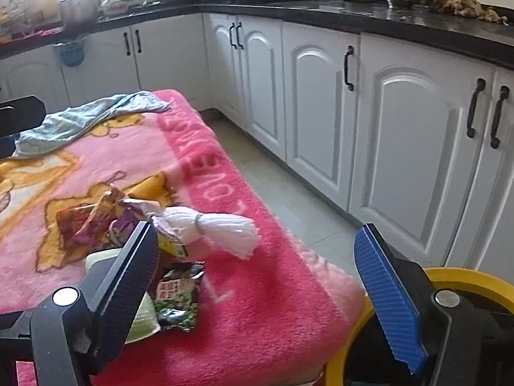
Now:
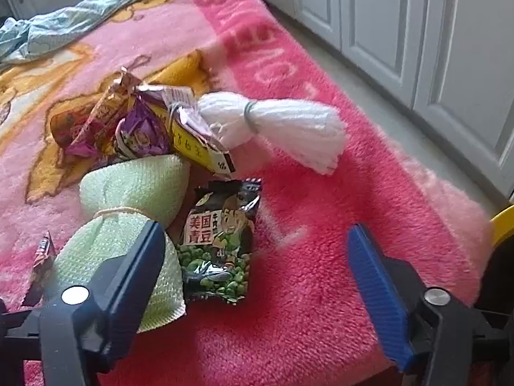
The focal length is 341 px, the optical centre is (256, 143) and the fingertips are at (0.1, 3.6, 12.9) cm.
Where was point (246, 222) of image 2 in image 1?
[195, 285]
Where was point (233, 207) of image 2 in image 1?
[187, 277]
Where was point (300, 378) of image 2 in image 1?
[228, 373]
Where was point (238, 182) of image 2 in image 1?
[190, 263]
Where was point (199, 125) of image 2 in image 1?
[166, 228]
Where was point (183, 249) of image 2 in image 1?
[156, 301]
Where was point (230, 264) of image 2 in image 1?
[185, 310]
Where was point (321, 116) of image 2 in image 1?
[241, 224]
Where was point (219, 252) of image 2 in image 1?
[178, 303]
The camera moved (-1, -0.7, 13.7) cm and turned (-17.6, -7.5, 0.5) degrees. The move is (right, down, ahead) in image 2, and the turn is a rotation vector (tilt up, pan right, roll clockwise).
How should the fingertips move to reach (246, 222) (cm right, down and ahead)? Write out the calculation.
In image 1: (195, 285)
Lens distortion: too large to triangulate
Depth ≈ 18.8 cm
Right of the camera = (x - centre x) * depth / focal length = (246 - 256) * 18.8 / 341 = -0.6 cm
Down from the camera = (y - centre y) * depth / focal length = (222 - 143) * 18.8 / 341 = 4.4 cm
Offset = (right, down, depth) - fingertips = (-0.6, 4.4, 18.8) - (0.1, 3.6, 12.9) = (-0.7, 0.8, 5.9) cm
Between the fingers? no
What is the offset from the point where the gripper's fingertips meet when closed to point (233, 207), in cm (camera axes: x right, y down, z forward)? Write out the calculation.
In image 1: (187, 277)
Lens distortion: too large to triangulate
Depth ≈ 19.6 cm
Right of the camera = (x - centre x) * depth / focal length = (233 - 256) * 19.6 / 341 = -1.3 cm
Down from the camera = (y - centre y) * depth / focal length = (207 - 143) * 19.6 / 341 = 3.7 cm
Offset = (right, down, depth) - fingertips = (-1.3, 3.7, 19.6) - (0.1, 3.6, 12.9) = (-1.4, 0.1, 6.7) cm
Between the fingers? no
